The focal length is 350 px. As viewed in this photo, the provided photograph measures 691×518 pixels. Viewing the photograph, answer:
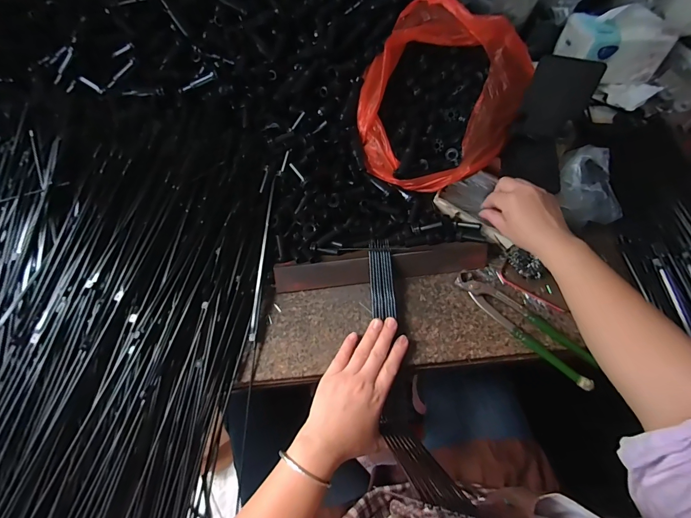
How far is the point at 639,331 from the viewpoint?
335mm

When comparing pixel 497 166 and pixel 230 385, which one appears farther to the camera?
pixel 497 166

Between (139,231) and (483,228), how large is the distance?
1.449 ft

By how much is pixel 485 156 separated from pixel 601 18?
0.32 m

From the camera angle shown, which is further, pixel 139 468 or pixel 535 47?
pixel 535 47

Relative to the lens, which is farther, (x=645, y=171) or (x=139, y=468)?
(x=645, y=171)

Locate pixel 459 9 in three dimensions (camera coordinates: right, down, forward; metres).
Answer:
(0.146, -0.319, 0.443)

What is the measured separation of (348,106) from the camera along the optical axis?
50.9 centimetres

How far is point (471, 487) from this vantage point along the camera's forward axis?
480 millimetres

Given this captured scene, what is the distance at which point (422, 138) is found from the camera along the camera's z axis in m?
0.50

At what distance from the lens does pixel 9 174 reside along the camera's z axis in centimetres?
41.5

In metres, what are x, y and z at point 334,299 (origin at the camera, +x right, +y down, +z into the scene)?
(-0.013, 0.054, 0.470)

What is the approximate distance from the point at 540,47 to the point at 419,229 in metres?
0.45

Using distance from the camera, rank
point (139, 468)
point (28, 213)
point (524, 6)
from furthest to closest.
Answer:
point (524, 6) > point (28, 213) > point (139, 468)

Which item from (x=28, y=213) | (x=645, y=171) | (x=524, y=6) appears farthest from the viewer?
(x=524, y=6)

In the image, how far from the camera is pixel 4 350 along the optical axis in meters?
0.37

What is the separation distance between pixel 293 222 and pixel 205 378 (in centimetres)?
21.8

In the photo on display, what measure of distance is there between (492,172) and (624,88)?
0.32 metres

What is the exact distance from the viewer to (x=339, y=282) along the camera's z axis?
0.47 m

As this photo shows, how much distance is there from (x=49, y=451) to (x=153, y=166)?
0.32m

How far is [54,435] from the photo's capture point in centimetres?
35.4

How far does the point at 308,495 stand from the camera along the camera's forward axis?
13.43 inches

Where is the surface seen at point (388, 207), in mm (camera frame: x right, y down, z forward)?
(61, -73, 494)
